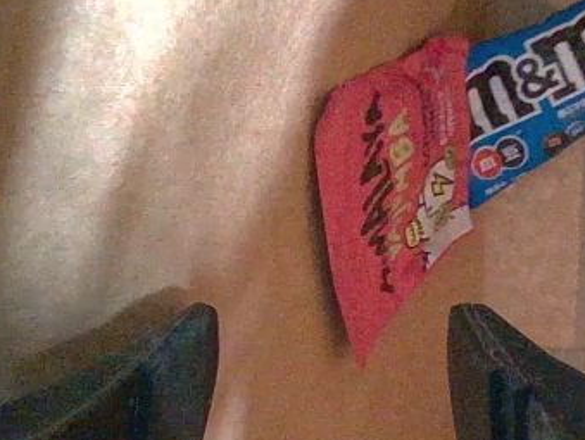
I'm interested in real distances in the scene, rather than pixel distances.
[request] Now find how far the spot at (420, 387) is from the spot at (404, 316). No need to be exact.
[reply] Best guess: 34 mm.
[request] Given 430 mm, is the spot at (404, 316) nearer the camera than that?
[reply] yes
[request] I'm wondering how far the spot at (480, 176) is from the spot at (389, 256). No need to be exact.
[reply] 75 mm or so.
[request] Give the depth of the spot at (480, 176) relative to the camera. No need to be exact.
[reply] Looks like 267 mm.
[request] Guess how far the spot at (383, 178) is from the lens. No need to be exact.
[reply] Depth: 207 mm.
